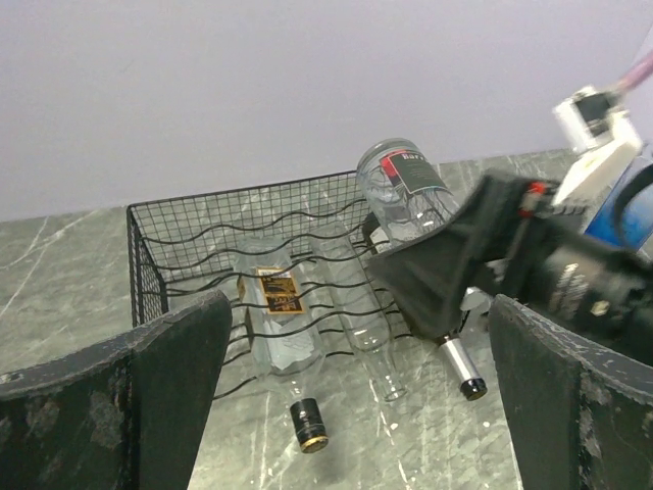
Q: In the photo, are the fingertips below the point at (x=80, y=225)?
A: yes
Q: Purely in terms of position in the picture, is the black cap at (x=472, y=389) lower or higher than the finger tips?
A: lower
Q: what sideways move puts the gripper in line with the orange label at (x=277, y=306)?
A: left 0.110 metres
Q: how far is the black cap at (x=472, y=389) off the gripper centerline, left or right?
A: right 0.114 metres
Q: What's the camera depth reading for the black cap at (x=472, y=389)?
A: about 0.494 metres
